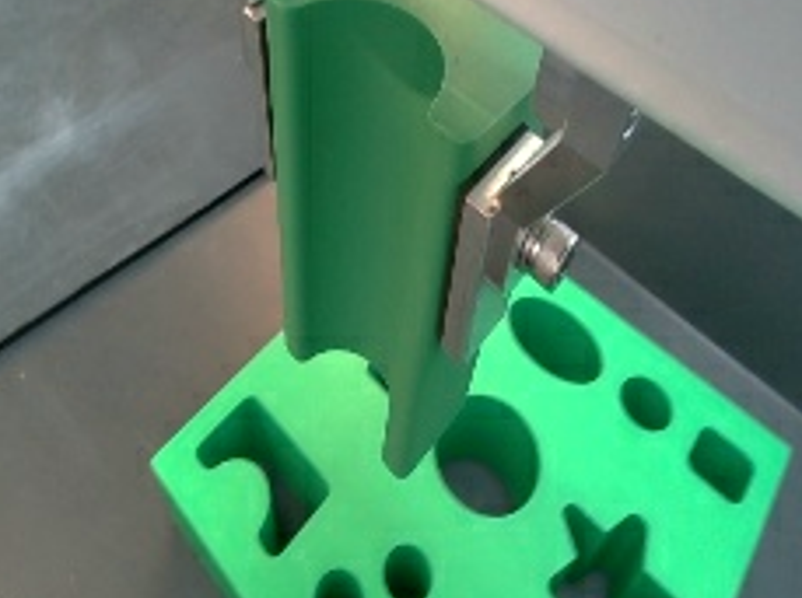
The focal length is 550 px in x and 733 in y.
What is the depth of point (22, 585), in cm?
28.9
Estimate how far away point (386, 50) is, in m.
0.13
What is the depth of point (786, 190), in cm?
6.3
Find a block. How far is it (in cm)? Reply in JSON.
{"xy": [625, 540], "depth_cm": 26.6}
